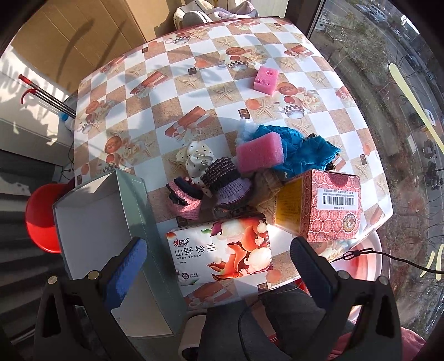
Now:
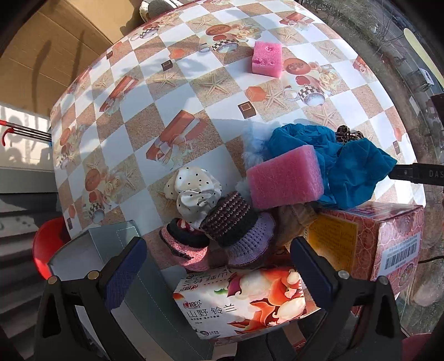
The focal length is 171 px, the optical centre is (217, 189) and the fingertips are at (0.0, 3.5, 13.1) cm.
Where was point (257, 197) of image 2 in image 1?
[241, 163]
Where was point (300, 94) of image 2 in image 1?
[285, 109]
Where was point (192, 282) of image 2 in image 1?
[183, 227]
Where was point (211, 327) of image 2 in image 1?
[192, 269]
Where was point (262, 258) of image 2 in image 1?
[240, 202]
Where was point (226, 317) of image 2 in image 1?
[206, 257]
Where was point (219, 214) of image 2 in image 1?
[214, 167]
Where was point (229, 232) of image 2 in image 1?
[221, 178]
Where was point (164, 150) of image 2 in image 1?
[180, 131]
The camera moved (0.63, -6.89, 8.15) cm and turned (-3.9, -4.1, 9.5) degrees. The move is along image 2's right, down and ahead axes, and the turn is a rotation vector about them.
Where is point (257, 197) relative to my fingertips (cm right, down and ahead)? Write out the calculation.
Same point in image 1: (241, 163)
Lens distortion: small
With the camera's turn undone = (241, 163) rotated by (3.9, 4.1, -9.5) degrees = (248, 146)
Parallax in y = 146 - 197 = -51 px
Pixels from centre = 146 - 189 = -43 px
Depth = (focal length * move down - pixels from centre * move ahead) / parallax = (171 * (-6.89) - (-43) * 8.15) / (-51) = (-1178.19 - (-350.45)) / (-51) = -827.74 / (-51) = 16.2 cm
Right of the camera = (x - centre x) * depth / focal length = (257 - 217) * 16.2 / 171 = 3.8 cm
Down from the camera = (y - centre y) * depth / focal length = (197 - 189) * 16.2 / 171 = 0.8 cm
From the fingertips = (right, down, depth) - fingertips = (3.8, 0.8, 16.2) - (0.0, 3.5, 13.1) = (3.8, -2.7, 3.1) cm
If I closed now, would that point be between the fingertips? no
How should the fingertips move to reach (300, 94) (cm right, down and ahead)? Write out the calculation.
Same point in image 1: (285, 109)
Lens distortion: too large to triangulate
Depth ~ 21.3 cm
Right of the camera ~ 12.8 cm
Down from the camera ~ -14.7 cm
From the fingertips = (right, down, depth) - fingertips = (12.8, -14.7, 21.3) - (0.0, 3.5, 13.1) = (12.8, -18.2, 8.2) cm
If I closed now, would that point be between the fingertips? no
